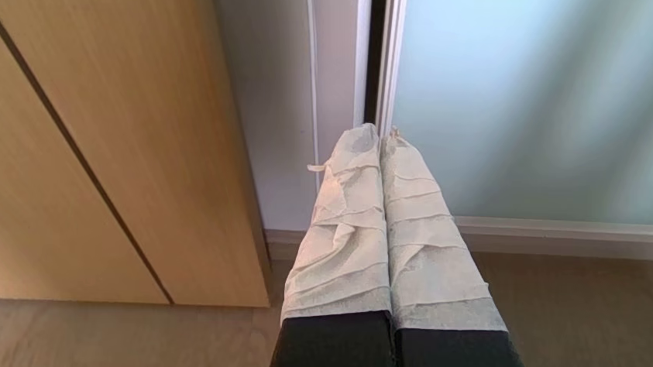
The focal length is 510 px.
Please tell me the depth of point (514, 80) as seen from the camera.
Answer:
Around 0.567m.
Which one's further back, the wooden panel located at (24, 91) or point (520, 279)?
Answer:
Point (520, 279).
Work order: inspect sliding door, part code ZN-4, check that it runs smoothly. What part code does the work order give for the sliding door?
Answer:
The part code given for the sliding door is ZN-4.
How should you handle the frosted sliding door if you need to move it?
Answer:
Push it gently sideways by its frame, without pressing hard on the frosted panel.
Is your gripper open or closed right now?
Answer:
Your gripper is closed, with its two fingers pressed together.
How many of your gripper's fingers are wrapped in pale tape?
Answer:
Two fingers
